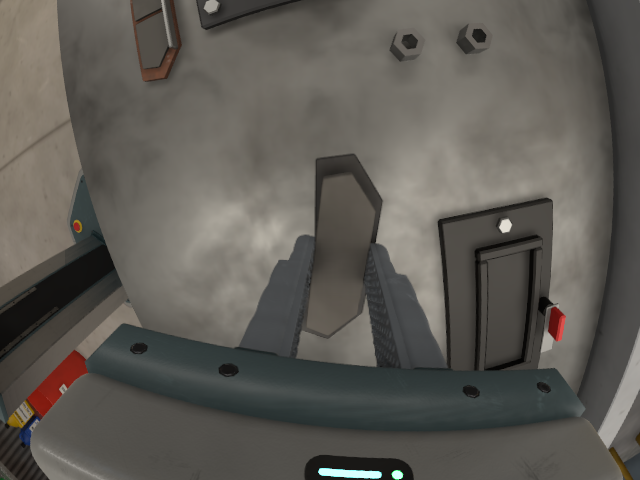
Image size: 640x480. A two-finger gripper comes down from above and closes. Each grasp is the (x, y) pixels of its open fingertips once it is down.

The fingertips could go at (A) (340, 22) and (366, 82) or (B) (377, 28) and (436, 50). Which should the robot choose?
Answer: B

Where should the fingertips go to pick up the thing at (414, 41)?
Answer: [[381, 30], [427, 65]]

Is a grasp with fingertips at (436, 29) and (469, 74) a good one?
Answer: No

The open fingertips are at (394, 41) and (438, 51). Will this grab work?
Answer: No

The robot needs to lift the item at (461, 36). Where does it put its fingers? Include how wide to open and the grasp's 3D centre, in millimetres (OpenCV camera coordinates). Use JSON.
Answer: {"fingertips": [[454, 18], [486, 63]], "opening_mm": 47, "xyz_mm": [126, -167, 216]}

